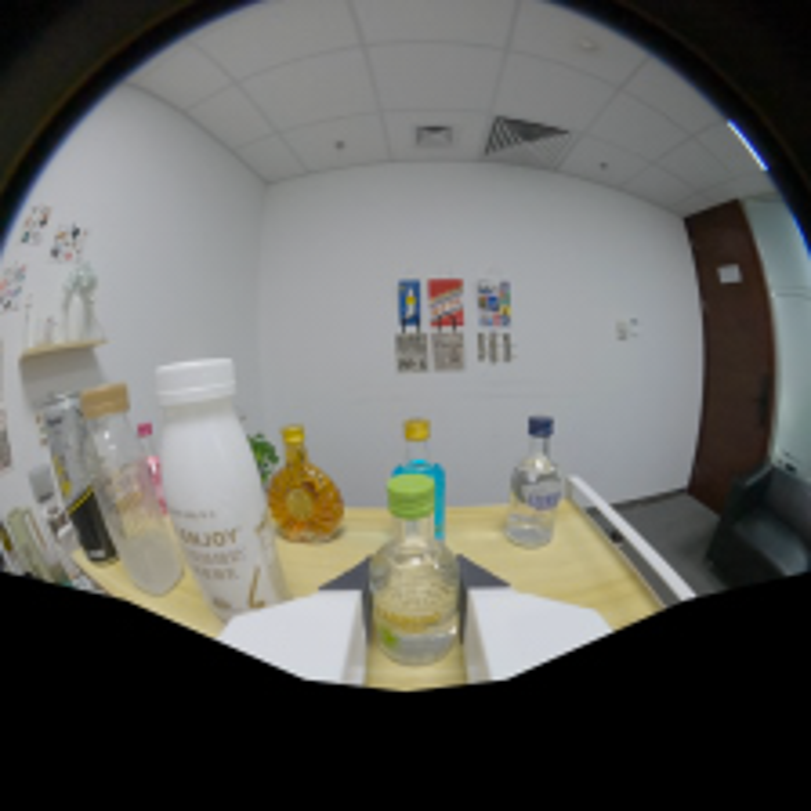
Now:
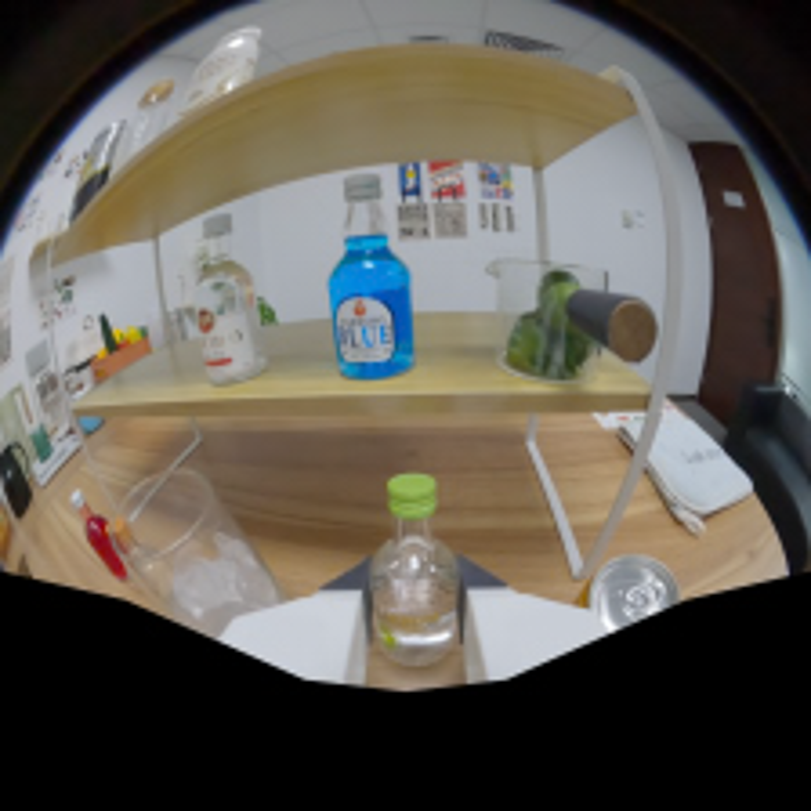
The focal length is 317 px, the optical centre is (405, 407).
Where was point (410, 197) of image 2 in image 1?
[410, 326]
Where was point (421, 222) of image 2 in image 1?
[420, 354]
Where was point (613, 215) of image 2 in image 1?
[609, 329]
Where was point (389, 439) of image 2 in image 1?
hidden
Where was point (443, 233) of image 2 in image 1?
[441, 366]
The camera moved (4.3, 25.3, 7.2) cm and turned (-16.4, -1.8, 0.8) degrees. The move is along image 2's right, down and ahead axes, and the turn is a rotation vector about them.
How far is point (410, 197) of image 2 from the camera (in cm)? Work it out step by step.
Match in image 1: (410, 326)
Lens distortion: too large to triangulate
Estimated depth ≈ 156.4 cm
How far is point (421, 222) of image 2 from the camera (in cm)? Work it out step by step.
Match in image 1: (420, 354)
Lens distortion: too large to triangulate
Estimated depth ≈ 163.3 cm
